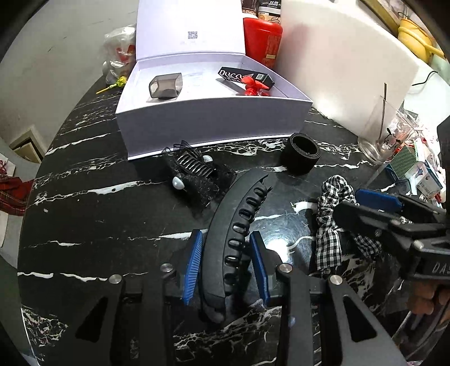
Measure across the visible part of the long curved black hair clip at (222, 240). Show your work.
Physical size ≈ 2.8 cm
Edge pixels: (206, 235), (244, 247)
Apparent size = √((244 - 206)² + (247 - 235)²) = 40 px
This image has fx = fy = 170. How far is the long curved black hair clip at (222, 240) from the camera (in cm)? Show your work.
Distance = focal length × physical size / apparent size = 170 × 2.8 / 40 = 11.9 cm
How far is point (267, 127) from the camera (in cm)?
19.6
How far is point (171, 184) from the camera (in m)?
0.15
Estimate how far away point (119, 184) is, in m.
0.15
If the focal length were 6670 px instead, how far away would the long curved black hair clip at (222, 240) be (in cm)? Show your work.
Distance = focal length × physical size / apparent size = 6670 × 2.8 / 40 = 466.9 cm
